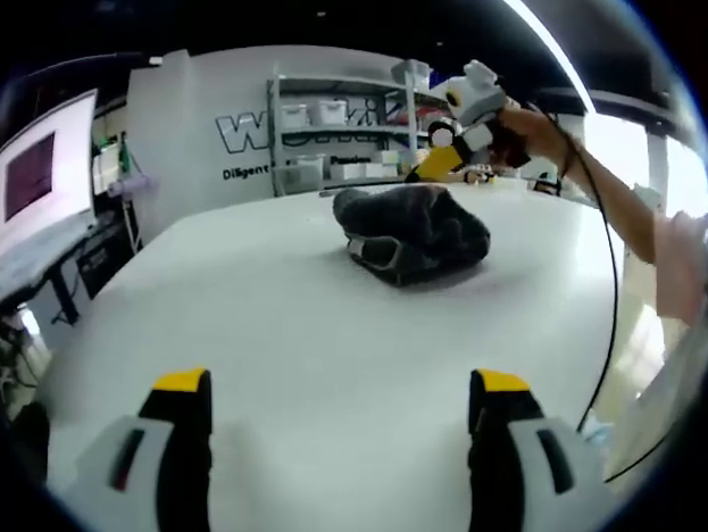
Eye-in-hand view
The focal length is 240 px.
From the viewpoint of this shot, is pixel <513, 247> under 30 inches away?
Yep
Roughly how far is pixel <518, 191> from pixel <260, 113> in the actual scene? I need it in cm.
258.6 centimeters
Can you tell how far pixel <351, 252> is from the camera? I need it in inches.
12.6 inches
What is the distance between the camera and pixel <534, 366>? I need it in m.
0.134 meters
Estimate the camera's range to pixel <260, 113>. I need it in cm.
209.9 centimeters
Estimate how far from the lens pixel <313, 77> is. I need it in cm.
172.7 centimeters
